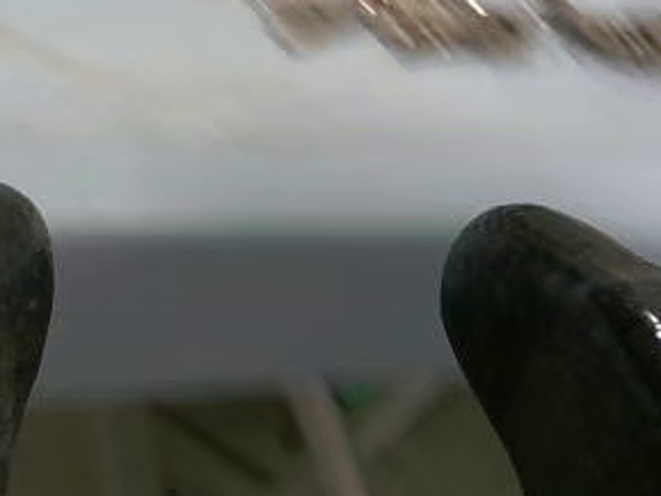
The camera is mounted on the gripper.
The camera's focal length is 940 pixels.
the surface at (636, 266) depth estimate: 8.4 cm
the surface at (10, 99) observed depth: 17.8 cm
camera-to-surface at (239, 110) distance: 19.6 cm
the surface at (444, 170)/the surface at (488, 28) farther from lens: The surface at (488, 28)
